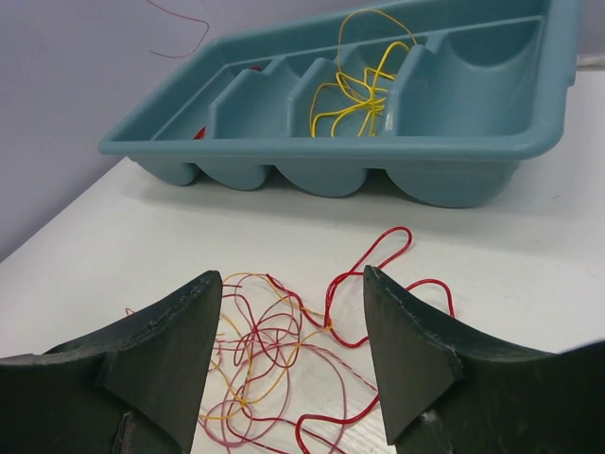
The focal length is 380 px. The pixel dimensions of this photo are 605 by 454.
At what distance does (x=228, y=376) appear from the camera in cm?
29.4

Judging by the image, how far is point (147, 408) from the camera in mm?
80

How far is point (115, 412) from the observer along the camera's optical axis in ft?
0.219

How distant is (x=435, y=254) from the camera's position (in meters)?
0.306

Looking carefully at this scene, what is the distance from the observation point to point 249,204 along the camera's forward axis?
43.6 centimetres

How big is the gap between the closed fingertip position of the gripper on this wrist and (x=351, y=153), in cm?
17.0

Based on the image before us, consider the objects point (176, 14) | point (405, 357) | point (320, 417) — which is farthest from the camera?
point (176, 14)

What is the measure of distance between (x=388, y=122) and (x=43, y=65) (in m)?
0.535

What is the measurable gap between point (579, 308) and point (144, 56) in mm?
722

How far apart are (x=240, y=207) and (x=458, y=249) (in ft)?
0.805

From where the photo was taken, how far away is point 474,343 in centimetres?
7.4

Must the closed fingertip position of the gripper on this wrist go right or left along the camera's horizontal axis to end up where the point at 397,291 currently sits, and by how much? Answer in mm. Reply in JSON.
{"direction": "right", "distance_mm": 34}

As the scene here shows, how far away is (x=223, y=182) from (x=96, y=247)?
0.196m

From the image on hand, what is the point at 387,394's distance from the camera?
10.9 centimetres

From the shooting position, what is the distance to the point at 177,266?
40.6 centimetres

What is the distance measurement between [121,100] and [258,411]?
23.59 inches

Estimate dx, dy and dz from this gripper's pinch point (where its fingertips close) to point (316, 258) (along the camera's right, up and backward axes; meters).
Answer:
(0.016, -0.007, -0.197)

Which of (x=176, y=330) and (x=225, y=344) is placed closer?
(x=176, y=330)

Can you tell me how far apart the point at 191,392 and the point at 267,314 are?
0.214 metres

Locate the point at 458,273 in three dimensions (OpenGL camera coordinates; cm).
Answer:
(11.9, -3.4, -28.7)

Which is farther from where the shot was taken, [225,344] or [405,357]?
[225,344]

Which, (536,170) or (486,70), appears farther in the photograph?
(486,70)

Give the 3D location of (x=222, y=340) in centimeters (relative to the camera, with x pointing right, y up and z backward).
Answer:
(-7.0, -9.5, -31.8)

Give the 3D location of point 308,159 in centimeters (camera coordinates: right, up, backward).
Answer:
(0.4, 6.3, -33.8)

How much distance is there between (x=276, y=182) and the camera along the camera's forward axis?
1.470ft

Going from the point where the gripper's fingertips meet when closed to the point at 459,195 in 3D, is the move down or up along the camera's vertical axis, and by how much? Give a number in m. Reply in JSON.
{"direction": "up", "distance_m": 0.048}

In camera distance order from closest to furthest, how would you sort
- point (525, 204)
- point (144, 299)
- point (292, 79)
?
point (525, 204) < point (144, 299) < point (292, 79)
